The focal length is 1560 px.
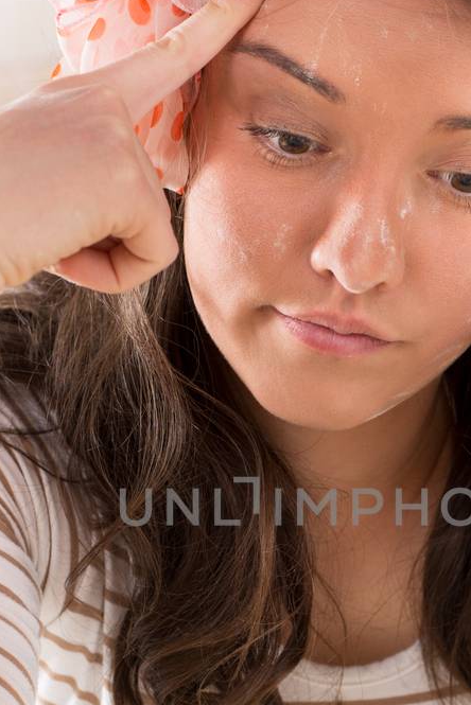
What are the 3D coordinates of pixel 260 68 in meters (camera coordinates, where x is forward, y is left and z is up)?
(0.82, -0.01, 0.15)

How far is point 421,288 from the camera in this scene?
0.81 meters

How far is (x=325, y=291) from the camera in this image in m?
0.80

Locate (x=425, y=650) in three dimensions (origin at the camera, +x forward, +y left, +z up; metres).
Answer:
(1.03, -0.13, -0.20)

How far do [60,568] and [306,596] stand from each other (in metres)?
0.16

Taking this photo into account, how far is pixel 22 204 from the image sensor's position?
0.75 metres

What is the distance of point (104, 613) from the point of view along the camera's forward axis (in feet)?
3.37

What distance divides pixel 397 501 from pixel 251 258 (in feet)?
1.08

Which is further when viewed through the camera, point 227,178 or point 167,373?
point 167,373

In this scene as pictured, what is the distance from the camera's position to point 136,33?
2.95ft

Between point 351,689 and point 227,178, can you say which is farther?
point 351,689

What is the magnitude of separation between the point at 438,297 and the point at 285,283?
82 mm

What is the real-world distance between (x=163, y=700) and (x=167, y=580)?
8 centimetres

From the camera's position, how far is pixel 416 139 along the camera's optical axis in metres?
0.78

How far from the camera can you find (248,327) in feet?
2.79

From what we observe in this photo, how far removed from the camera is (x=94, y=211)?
77 cm

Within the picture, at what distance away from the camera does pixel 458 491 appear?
1078 millimetres

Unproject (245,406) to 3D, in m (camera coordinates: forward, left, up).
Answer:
(1.03, -0.01, -0.04)

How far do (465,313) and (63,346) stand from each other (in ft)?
1.02

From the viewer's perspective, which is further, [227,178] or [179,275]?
[179,275]

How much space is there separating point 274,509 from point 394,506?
0.40 feet
